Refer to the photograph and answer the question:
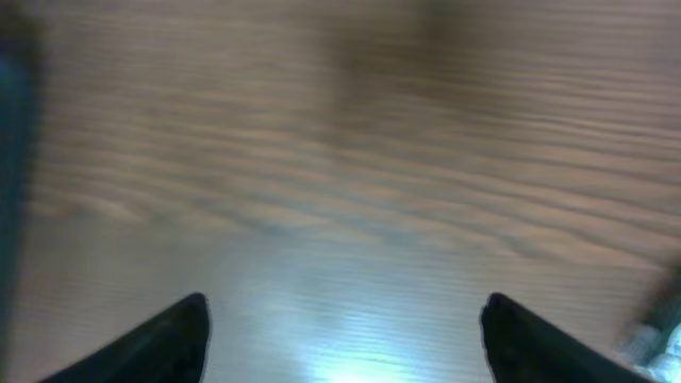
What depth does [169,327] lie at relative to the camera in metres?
0.078

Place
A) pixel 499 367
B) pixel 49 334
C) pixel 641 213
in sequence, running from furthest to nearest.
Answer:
pixel 49 334 → pixel 641 213 → pixel 499 367

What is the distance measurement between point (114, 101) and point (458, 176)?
239mm

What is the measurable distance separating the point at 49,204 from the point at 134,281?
0.268ft

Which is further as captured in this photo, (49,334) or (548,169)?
(49,334)

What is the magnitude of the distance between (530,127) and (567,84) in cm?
3.6

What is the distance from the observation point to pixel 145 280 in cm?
24.1

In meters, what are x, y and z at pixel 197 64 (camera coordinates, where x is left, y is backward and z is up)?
(0.099, -0.232, 0.087)

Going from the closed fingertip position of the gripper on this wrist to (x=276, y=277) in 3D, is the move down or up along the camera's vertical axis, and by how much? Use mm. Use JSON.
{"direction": "down", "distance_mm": 24}

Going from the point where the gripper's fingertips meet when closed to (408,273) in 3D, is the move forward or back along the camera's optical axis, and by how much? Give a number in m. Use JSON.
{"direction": "forward", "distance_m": 0.136}

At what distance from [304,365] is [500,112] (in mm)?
215

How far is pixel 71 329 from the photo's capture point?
246 mm

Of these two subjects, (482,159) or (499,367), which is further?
(482,159)

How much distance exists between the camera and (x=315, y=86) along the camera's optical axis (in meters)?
0.229

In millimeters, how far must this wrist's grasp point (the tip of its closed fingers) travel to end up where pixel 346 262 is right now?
138

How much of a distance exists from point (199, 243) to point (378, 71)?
0.550ft

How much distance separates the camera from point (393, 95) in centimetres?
22.6

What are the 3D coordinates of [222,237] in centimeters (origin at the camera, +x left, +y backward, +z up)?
(8.3, -23.7, -3.1)

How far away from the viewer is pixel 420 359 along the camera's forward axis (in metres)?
0.233

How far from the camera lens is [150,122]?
0.236m

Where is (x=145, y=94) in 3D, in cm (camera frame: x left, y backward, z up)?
(13.6, -23.5, 6.7)

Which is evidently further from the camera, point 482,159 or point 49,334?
point 49,334

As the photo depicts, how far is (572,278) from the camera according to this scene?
225 mm

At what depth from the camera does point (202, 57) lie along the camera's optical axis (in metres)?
0.232

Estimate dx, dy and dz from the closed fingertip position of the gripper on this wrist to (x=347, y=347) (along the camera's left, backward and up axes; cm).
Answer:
(-0.4, -14.0, -7.2)

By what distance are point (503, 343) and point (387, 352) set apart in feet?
0.560

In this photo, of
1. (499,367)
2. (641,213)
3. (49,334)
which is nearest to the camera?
(499,367)
